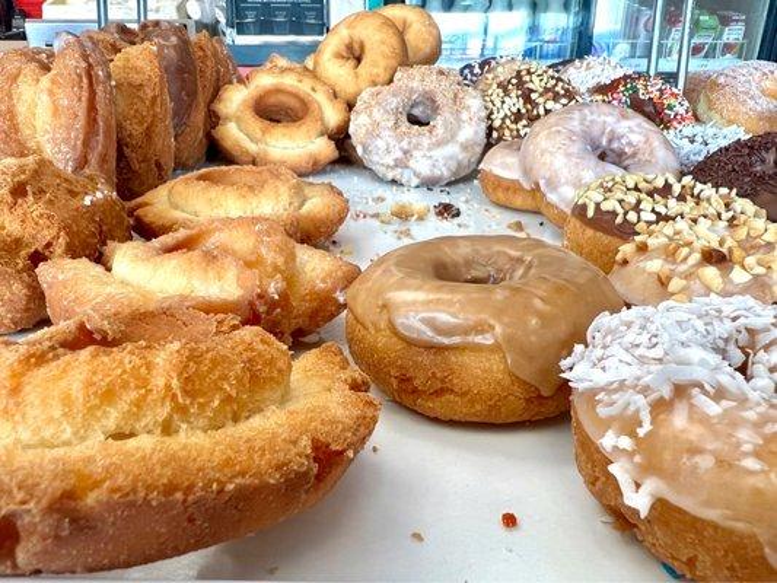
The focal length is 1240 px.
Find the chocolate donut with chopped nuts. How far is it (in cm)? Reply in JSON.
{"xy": [633, 212], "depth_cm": 49.0}
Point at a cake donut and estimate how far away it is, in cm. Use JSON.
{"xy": [474, 324], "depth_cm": 37.9}
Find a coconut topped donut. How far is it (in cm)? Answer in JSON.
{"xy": [687, 421], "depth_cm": 32.0}
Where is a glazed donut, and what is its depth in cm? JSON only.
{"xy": [209, 277], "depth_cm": 40.8}
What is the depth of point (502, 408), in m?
0.38
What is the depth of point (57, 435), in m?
0.31
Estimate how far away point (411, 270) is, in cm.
40.5
